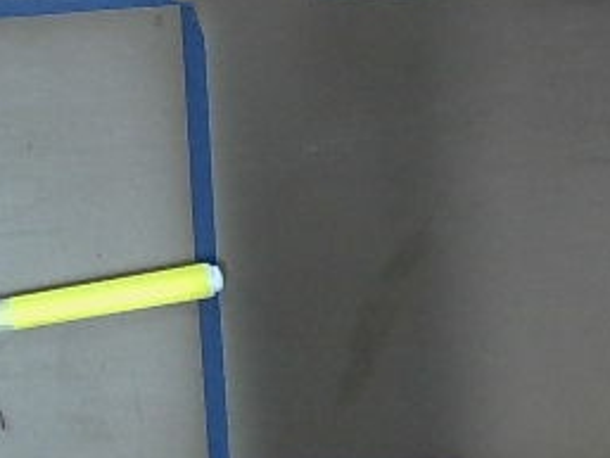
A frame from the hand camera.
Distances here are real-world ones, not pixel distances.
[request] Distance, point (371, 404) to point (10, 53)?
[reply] Around 236 mm.
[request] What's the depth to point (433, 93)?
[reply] About 505 mm.
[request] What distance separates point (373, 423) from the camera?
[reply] 538 mm or so.
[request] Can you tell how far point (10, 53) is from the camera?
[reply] Maybe 479 mm.
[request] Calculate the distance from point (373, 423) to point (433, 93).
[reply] My estimate is 159 mm.
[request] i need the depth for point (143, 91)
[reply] Its depth is about 490 mm.
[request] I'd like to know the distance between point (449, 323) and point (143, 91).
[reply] Around 180 mm.
